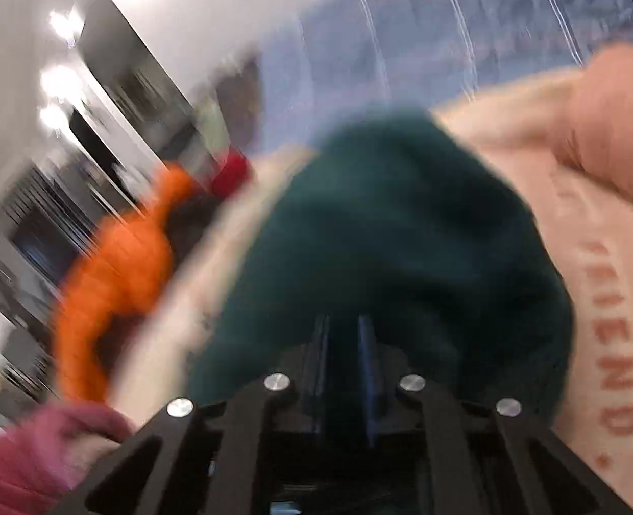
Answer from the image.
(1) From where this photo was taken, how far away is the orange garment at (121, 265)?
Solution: 27.0 in.
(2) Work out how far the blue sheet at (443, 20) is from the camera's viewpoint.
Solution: 27.2 in.
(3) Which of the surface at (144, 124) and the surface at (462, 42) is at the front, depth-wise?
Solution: The surface at (462, 42).
